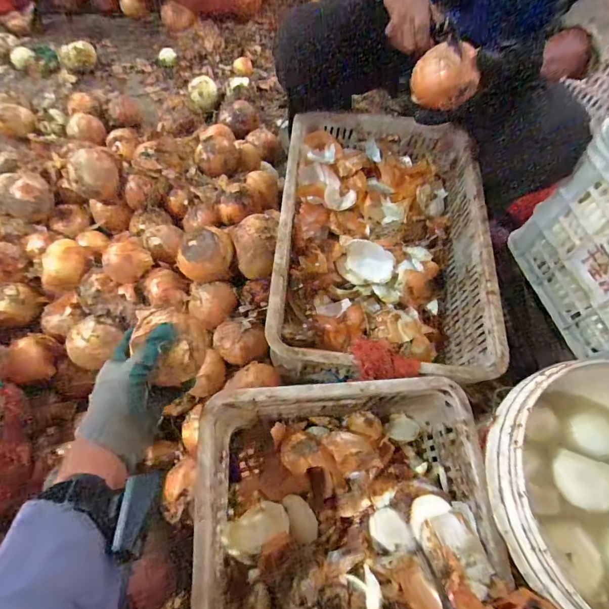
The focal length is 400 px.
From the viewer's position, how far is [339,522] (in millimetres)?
587

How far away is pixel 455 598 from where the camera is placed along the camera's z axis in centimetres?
43.1

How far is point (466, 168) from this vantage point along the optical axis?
76.6cm

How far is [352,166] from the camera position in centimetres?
80.0

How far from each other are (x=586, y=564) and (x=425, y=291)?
0.463 metres

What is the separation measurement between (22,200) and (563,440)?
0.986m

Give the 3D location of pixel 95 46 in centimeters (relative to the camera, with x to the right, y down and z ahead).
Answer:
(-62.3, -77.0, 119.1)

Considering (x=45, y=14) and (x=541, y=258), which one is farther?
(x=45, y=14)

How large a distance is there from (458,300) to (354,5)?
61.1 cm

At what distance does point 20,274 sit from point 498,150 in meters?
0.964

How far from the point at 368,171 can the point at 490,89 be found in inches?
11.05

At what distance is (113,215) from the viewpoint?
85.4 centimetres

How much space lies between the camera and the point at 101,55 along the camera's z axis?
1.183 m

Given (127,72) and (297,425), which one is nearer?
(297,425)

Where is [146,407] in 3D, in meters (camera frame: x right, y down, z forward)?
(-0.185, 0.121, 0.468)

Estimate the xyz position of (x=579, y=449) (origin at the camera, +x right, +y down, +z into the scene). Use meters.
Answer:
(0.395, 0.209, 0.572)

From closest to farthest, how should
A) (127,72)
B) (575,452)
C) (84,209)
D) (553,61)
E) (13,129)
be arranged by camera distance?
(575,452), (553,61), (84,209), (13,129), (127,72)

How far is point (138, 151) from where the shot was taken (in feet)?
2.772

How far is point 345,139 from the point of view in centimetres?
83.8

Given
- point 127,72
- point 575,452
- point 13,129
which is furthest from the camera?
point 127,72

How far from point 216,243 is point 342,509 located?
47.1 centimetres

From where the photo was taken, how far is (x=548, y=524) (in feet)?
1.810

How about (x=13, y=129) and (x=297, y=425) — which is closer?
(x=297, y=425)
